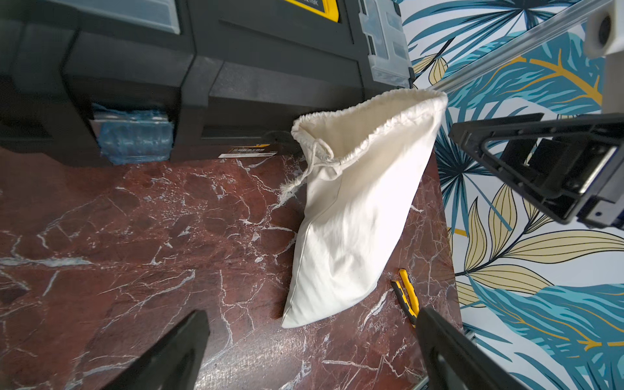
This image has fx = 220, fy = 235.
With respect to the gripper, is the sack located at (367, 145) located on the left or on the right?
right

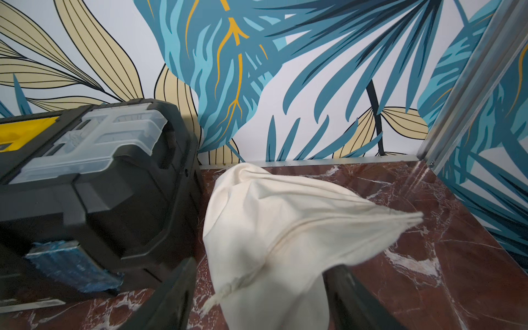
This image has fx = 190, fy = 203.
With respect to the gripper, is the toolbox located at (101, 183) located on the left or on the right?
left

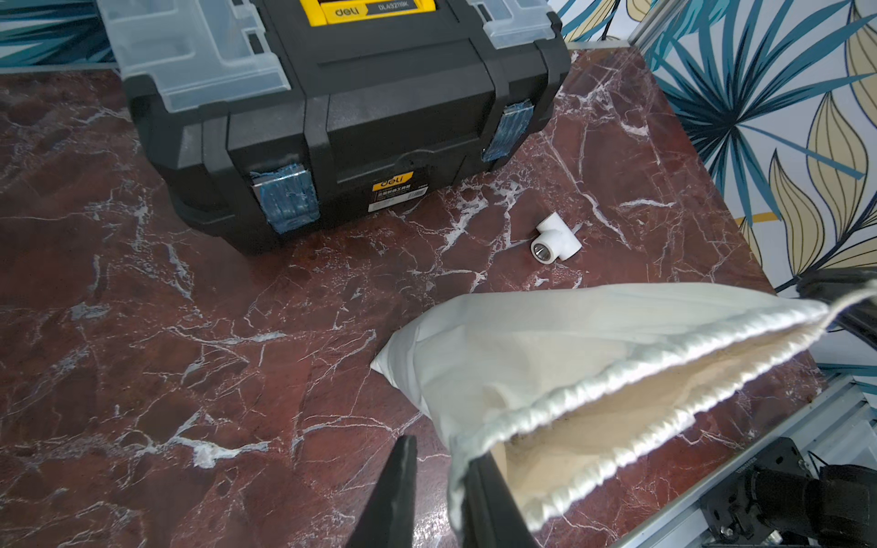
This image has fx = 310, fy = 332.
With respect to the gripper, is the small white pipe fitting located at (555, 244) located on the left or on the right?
right

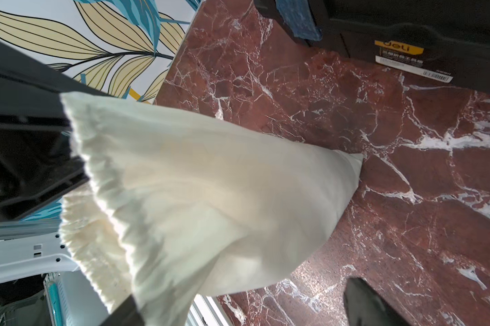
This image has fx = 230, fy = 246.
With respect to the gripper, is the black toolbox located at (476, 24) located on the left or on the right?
right

